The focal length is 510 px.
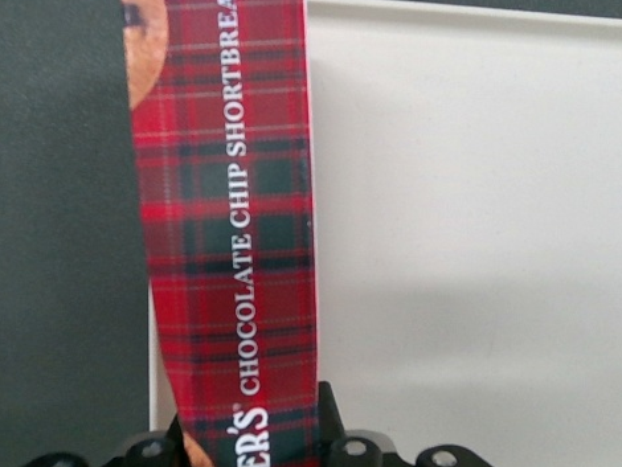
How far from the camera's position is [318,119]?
0.704 feet

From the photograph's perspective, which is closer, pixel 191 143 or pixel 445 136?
pixel 191 143

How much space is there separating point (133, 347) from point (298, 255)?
0.411 feet

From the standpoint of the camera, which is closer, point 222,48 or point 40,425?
point 222,48

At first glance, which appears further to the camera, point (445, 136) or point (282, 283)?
point (445, 136)

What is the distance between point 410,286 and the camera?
0.749 feet

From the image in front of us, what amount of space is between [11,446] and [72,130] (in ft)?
0.431

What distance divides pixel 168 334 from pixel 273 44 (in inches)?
2.63

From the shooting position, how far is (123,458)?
112 mm

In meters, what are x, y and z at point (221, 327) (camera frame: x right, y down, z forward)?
(-0.020, 0.021, 0.115)

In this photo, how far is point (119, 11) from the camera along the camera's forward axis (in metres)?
0.199

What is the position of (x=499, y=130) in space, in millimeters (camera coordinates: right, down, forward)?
(84, -46, 230)

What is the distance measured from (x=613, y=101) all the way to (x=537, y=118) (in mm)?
39

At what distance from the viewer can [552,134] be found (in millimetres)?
235

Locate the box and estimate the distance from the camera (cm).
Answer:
(224, 203), 11.1 cm

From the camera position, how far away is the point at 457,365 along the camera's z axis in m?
0.235

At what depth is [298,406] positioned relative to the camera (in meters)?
0.119

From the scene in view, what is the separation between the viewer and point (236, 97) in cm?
10.5

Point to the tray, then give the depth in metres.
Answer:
(504, 244), 0.235 metres
